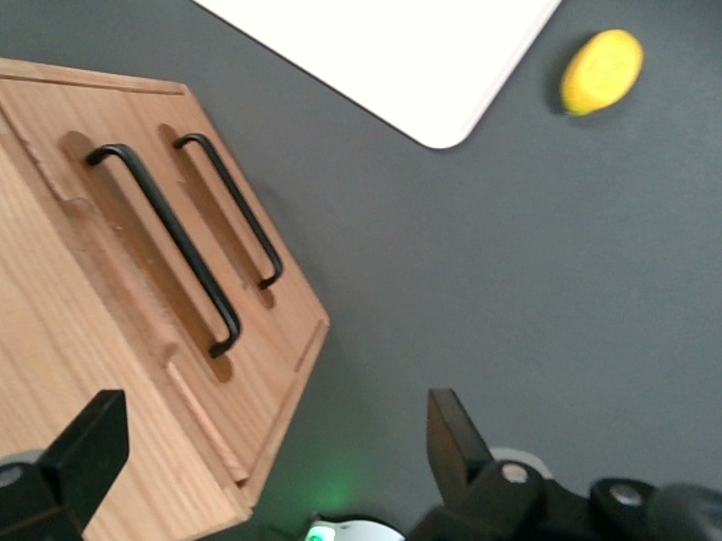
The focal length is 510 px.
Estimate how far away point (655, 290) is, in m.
0.547
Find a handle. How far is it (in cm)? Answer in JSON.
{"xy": [122, 151], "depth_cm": 34.3}
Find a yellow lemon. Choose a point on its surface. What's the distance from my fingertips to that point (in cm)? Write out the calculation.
Where the fingertips would meet: at (272, 399), depth ≈ 15.5 cm
Yellow lemon: at (603, 72), depth ≈ 47.6 cm
Forward = object depth - fingertip depth = 47.6 - 15.5 = 32.1 cm
Right of the fingertips ≈ 29.1 cm
Down from the fingertips ≈ -19.7 cm
Total distance = √(forward² + right² + down²) = √(32.1² + 29.1² + (-19.7)²) = 47.6 cm
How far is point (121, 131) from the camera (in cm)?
41.8
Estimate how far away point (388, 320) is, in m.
0.623
